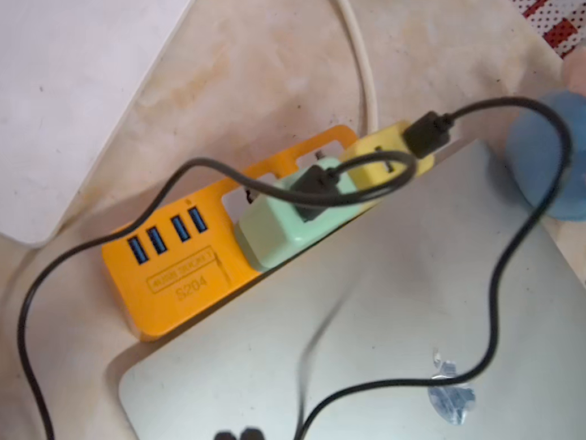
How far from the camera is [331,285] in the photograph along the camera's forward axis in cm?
21.7

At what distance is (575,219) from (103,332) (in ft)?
1.050

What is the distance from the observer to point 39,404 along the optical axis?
0.148 meters

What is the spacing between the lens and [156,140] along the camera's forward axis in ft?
0.696

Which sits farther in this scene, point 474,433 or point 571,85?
point 571,85

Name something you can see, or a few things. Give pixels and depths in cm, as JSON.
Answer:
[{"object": "green charger", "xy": [279, 229], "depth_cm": 14.8}, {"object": "orange power strip", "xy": [174, 294], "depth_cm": 16.2}]

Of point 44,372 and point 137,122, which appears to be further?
point 137,122

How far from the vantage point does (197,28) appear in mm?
249

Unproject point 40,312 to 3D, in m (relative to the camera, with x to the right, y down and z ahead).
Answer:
(-0.117, 0.040, 0.159)

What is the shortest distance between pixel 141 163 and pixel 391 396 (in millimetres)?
181

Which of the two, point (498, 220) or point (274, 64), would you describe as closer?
point (274, 64)

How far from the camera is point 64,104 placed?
0.181 meters

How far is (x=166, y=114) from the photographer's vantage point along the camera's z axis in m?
0.220

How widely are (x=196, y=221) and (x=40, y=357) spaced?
0.091m

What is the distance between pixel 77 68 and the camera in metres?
0.190

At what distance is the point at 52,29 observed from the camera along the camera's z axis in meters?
0.190

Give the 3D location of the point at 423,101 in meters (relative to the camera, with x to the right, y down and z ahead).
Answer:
(0.100, -0.087, 0.326)

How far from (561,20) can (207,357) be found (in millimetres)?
533
